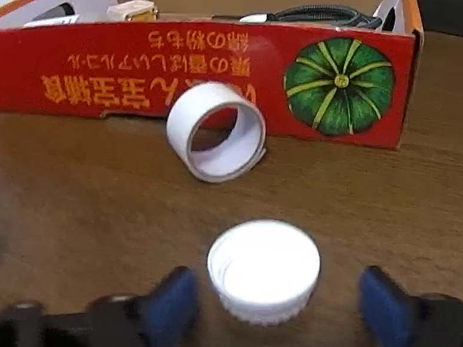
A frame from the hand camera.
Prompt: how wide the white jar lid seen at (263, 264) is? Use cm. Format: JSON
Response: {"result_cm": 3.8}

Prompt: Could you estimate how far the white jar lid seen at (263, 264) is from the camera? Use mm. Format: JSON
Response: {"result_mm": 151}

